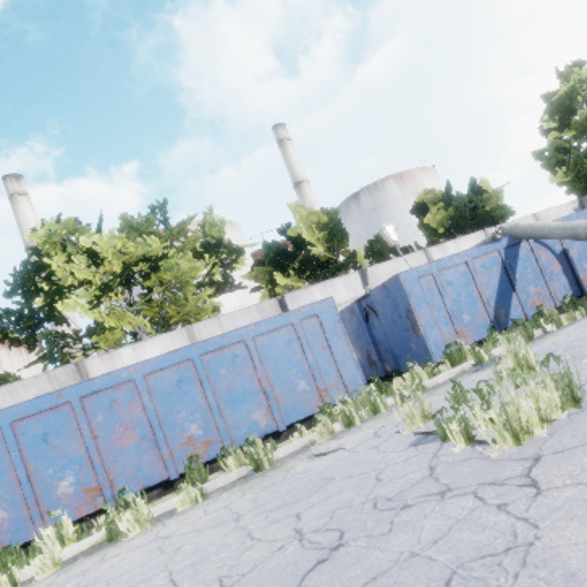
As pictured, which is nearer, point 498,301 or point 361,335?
point 498,301

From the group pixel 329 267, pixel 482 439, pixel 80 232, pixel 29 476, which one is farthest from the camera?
pixel 329 267

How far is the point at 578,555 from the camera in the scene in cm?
192

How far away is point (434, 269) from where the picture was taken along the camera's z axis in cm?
1129

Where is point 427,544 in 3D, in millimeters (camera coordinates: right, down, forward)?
(729, 1344, 2677)

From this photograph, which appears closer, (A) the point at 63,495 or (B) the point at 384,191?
(A) the point at 63,495

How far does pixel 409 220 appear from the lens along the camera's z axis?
54561mm

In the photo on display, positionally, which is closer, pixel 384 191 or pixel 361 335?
pixel 361 335

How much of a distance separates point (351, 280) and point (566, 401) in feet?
47.5

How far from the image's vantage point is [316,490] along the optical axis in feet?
16.3

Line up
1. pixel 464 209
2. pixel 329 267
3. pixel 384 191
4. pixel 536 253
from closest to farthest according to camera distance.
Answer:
pixel 536 253
pixel 329 267
pixel 464 209
pixel 384 191

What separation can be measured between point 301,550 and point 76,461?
6670mm

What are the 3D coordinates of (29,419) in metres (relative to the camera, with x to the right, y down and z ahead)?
(-4.08, 2.02, 9.10)

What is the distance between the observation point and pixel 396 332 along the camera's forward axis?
11.9m

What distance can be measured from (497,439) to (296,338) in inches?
271

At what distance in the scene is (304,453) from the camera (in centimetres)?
749

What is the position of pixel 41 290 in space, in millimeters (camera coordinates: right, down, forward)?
(-8457, -104, 19696)

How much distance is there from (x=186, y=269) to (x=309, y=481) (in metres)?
14.6

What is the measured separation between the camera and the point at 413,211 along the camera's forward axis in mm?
26234

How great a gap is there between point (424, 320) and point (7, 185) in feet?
152

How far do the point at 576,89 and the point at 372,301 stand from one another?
17951 millimetres

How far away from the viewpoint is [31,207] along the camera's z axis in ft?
158

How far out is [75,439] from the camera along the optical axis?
30.0 ft
